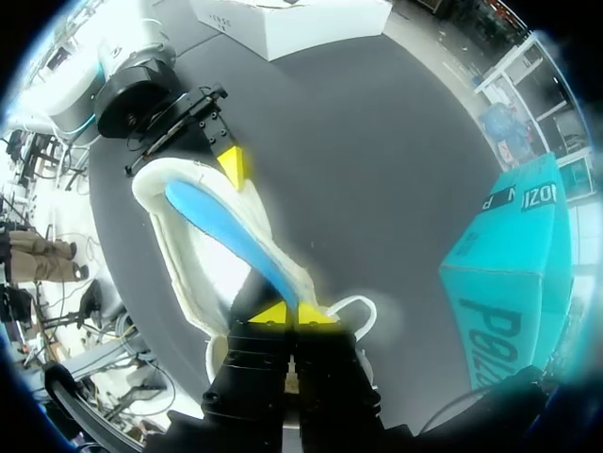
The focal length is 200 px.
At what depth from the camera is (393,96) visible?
23.0 centimetres

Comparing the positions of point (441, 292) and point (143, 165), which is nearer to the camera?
point (143, 165)

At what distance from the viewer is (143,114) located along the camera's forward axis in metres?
0.12

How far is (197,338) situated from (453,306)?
34.5 cm

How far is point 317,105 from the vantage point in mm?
225

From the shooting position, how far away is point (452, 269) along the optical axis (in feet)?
0.59

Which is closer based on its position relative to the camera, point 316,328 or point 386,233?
point 316,328

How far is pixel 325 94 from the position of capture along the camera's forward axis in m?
0.23

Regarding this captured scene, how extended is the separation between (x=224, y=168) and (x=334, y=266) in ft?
0.48

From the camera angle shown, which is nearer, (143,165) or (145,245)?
(143,165)

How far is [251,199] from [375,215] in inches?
5.46

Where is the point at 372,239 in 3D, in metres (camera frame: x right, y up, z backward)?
(0.087, -0.012, -0.211)

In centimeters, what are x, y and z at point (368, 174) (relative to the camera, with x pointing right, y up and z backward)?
(8.7, 6.4, -21.7)

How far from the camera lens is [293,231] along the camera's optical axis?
0.692 feet

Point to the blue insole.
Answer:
(221, 227)

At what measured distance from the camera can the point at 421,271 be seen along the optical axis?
0.683 feet

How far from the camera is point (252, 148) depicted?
21.8 cm

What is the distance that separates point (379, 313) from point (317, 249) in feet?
0.35
